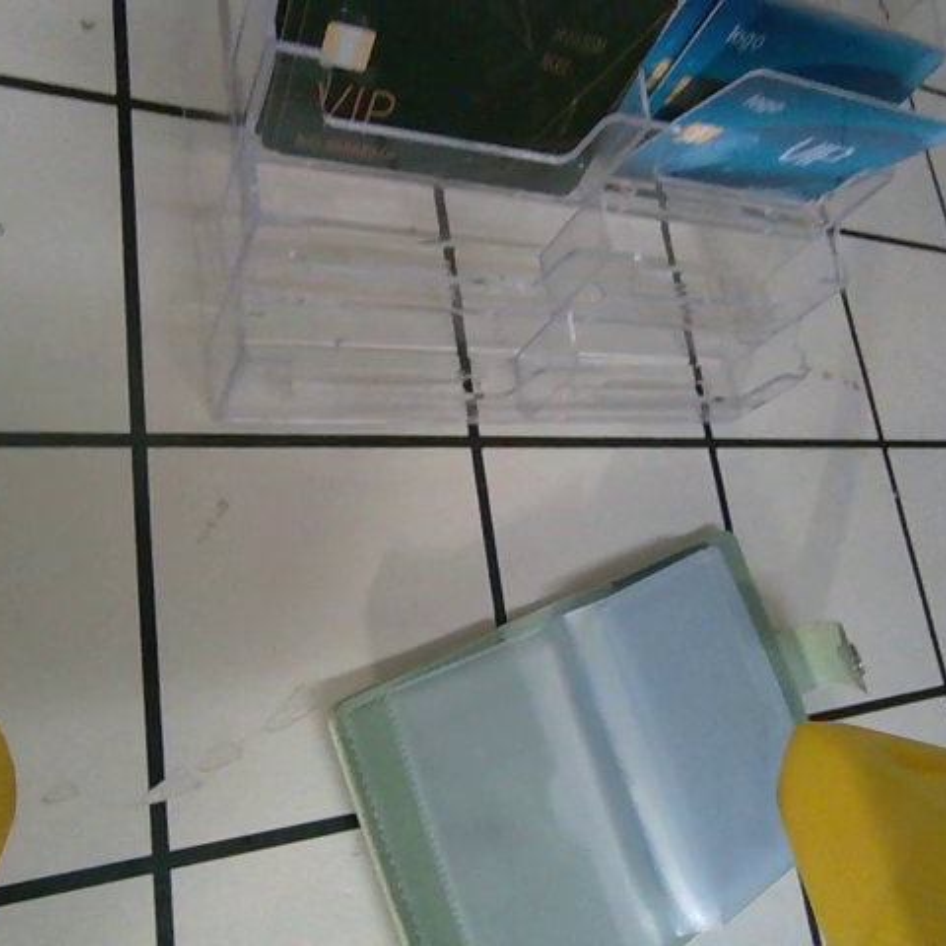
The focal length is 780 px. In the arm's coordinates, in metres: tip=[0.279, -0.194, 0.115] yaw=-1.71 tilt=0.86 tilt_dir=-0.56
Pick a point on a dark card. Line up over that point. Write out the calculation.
Dark card: at (446, 69)
Spot straight below the gripper: (198, 740)
Offset right in the image ≈ 0.027 m
Offset up in the image ≈ 0.142 m
Image right, in the arm's axes = (cos(yaw), sin(yaw)) = (cos(-1.71), sin(-1.71)) = (-0.139, -0.990)
Image up, in the arm's axes = (-sin(yaw), cos(yaw)) = (0.990, -0.139)
Move = offset right · image right + offset up · image up = 0.027 · (-0.139, -0.990) + 0.142 · (0.990, -0.139) = (0.137, -0.046) m
New position = tip + move = (0.279, -0.194) + (0.137, -0.046) = (0.416, -0.240) m
Length of the move = √(0.137² + (-0.046)²) = 0.145 m
Lined up already (within 0.02 m)? 0.145 ≥ 0.02, so no
